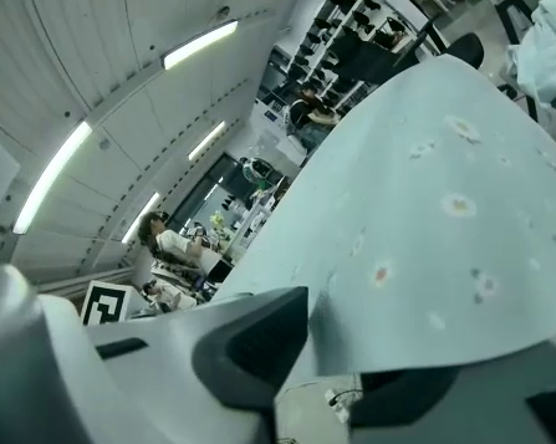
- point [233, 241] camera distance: 1566 mm
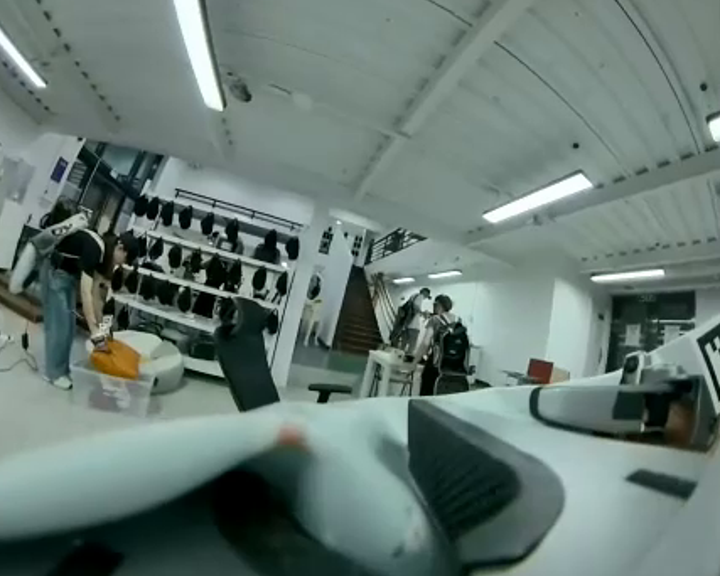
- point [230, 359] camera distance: 915 mm
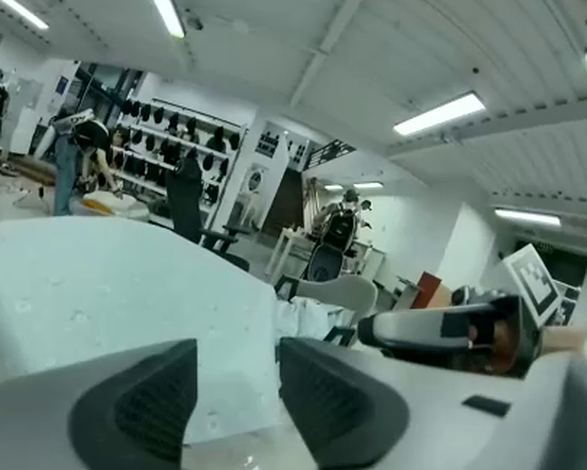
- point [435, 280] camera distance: 3628 mm
